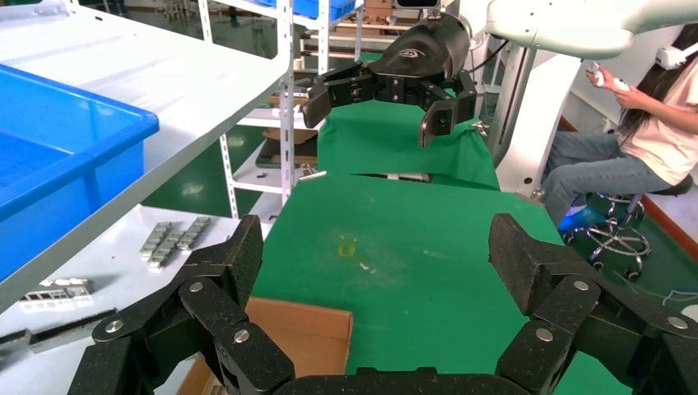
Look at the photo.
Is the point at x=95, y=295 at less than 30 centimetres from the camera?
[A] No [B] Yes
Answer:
[A] No
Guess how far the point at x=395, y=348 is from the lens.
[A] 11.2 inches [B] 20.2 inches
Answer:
[B] 20.2 inches
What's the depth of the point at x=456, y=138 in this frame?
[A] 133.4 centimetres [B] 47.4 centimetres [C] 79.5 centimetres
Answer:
[A] 133.4 centimetres
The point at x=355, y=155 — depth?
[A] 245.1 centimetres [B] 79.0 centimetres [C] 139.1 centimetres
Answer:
[C] 139.1 centimetres
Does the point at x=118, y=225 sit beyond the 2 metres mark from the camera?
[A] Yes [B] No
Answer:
[B] No
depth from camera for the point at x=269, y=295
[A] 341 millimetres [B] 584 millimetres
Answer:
[B] 584 millimetres
